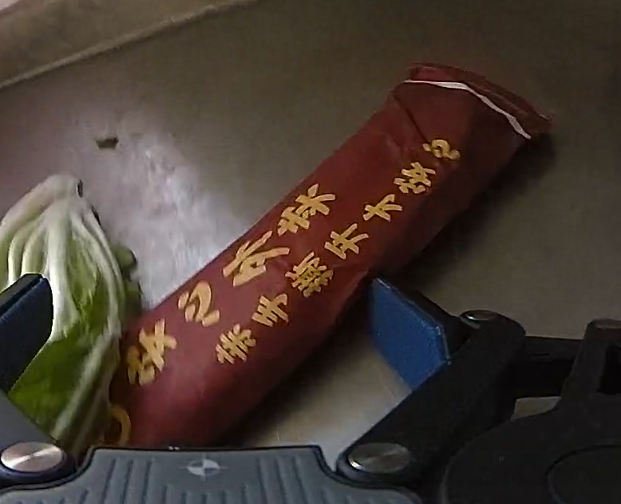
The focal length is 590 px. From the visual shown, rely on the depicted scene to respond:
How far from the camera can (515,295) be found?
0.15m

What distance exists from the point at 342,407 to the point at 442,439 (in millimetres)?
78

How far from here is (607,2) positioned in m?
0.21

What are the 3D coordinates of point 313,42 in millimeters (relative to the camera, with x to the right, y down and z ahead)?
(2, -94, 258)

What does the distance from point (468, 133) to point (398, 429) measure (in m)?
0.10

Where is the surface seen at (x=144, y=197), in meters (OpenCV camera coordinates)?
(-0.065, -0.021, 0.224)

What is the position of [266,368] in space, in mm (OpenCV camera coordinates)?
(-10, 28, 143)

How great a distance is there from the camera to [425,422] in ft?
0.23

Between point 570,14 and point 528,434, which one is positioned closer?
point 528,434

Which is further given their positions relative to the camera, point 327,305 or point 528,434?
point 327,305

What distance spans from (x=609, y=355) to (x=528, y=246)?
0.236 ft

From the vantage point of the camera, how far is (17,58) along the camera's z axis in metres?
0.33

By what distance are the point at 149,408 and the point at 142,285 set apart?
59 millimetres

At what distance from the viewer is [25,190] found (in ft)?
0.85

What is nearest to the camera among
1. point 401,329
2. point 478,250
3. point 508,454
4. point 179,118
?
point 508,454

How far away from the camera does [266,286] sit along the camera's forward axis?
14.7 cm

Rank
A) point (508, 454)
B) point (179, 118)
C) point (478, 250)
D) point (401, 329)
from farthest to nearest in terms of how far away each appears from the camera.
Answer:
1. point (179, 118)
2. point (478, 250)
3. point (401, 329)
4. point (508, 454)

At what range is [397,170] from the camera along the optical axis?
0.15 metres

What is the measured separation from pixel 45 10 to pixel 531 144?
277mm

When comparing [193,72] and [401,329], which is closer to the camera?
[401,329]

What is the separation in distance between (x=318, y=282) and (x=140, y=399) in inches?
2.14

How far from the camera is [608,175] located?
0.16 m

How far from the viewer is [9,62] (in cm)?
33.6
